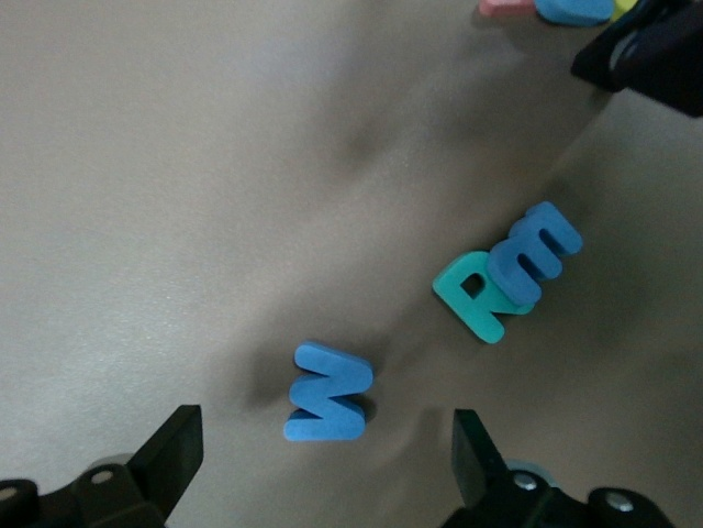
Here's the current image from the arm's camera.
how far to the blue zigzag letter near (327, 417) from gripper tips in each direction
Left 0 millimeters, then up 4 millimeters, then forward 1 millimeter

